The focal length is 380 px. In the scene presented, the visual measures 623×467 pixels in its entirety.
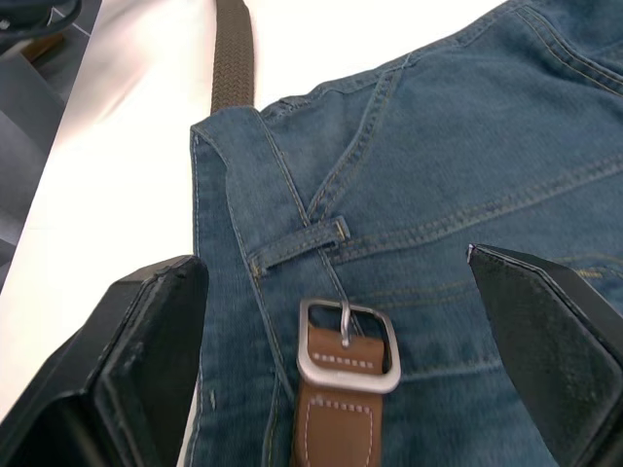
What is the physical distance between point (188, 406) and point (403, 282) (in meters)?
0.121

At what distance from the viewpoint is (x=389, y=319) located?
158 millimetres

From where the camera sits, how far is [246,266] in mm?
196

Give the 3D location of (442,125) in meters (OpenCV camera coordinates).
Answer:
(0.082, -0.066, 0.238)

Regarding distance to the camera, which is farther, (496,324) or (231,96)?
(231,96)

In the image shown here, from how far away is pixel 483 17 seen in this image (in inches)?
11.44

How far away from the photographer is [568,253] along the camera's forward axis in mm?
175

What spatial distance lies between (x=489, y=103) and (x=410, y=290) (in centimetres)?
14.6

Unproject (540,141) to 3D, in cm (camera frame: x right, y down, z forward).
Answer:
(13.4, -5.2, 22.0)

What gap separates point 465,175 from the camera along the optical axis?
0.701 ft

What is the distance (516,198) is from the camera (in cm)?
20.0

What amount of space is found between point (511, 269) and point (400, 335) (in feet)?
0.295

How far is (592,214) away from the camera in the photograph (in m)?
0.186

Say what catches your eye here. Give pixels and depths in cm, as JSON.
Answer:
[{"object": "buckle", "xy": [348, 344], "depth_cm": 14.2}]

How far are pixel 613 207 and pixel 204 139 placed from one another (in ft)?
0.758

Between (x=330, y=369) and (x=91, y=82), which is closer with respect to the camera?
(x=330, y=369)

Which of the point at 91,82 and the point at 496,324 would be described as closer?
the point at 496,324

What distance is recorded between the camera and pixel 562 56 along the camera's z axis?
254 mm
